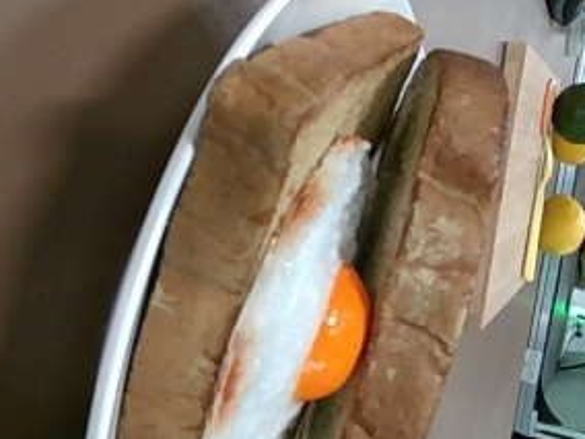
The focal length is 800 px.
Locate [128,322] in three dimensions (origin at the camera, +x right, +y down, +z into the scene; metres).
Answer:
(-0.025, 0.016, 0.122)

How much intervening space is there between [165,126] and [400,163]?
5.8cm

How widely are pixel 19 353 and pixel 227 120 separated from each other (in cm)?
6.5

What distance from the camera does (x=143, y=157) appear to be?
0.611 feet

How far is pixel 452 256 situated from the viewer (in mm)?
184

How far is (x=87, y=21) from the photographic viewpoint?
15.9 centimetres

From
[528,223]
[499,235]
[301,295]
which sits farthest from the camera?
[528,223]

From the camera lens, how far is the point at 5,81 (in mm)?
139

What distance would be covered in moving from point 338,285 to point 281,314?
0.027 metres

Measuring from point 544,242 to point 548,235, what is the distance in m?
0.015

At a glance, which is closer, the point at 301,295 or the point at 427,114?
the point at 301,295

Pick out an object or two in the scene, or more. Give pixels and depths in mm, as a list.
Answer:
- egg [334,334]: 178 mm

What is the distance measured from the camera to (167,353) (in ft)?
0.477

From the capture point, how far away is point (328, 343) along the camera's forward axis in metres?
0.177

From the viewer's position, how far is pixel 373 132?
0.202 meters

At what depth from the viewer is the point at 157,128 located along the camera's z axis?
0.190 m

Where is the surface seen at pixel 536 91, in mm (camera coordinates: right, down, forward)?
(227, -120, 768)

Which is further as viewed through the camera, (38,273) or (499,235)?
(499,235)
